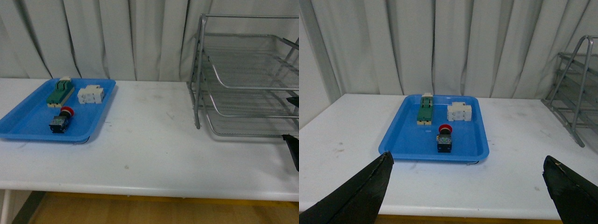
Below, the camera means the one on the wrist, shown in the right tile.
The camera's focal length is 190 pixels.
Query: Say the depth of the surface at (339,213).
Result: 6.0 centimetres
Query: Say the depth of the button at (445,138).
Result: 47.8 centimetres
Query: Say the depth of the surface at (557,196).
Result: 8.8 centimetres
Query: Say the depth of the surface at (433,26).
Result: 60.0 centimetres
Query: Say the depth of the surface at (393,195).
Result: 37.1 centimetres
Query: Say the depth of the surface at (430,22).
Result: 58.9 centimetres
